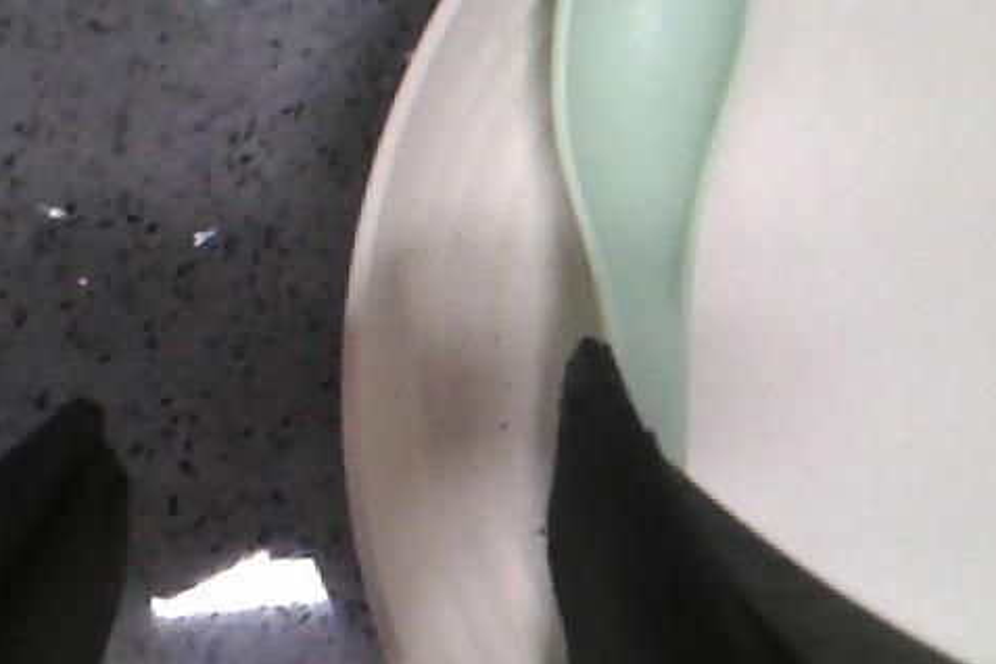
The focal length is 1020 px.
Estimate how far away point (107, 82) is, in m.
0.176
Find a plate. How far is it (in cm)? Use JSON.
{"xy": [414, 341], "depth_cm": 16.7}
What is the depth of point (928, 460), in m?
0.205
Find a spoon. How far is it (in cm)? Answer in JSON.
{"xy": [654, 72], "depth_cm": 17.6}
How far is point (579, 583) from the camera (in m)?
0.106
